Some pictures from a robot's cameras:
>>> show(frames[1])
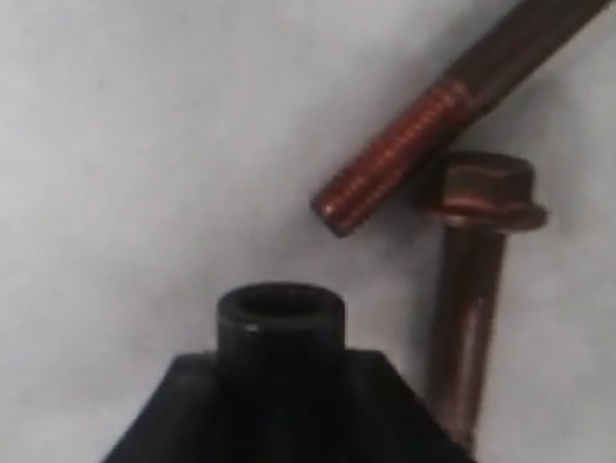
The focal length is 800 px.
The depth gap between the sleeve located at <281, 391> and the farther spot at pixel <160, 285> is three centimetres.
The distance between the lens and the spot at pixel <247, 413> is ten centimetres.
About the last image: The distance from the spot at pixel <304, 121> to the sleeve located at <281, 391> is five centimetres.
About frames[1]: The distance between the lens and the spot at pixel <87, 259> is thirteen centimetres.
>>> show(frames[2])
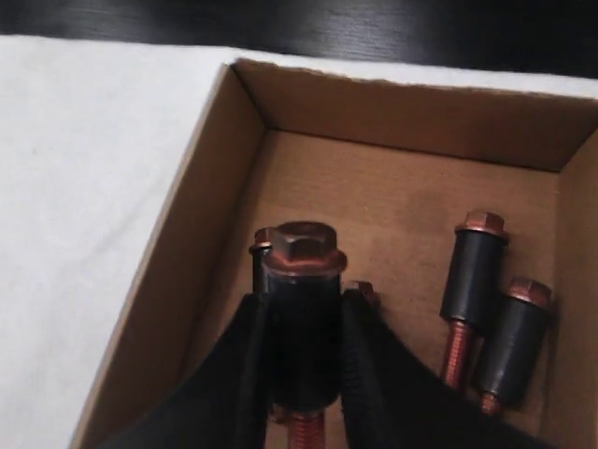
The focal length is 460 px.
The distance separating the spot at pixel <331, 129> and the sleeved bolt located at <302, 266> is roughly fourteen centimetres.
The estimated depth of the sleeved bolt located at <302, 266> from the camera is ten centimetres.
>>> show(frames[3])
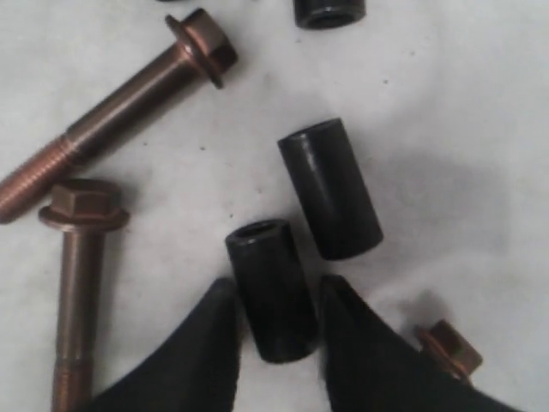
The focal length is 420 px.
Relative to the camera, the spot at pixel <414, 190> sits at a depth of twelve centimetres.
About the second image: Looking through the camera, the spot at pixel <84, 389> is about twenty centimetres away.
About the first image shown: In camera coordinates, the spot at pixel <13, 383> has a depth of thirteen centimetres.
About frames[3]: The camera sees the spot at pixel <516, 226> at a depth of thirteen centimetres.
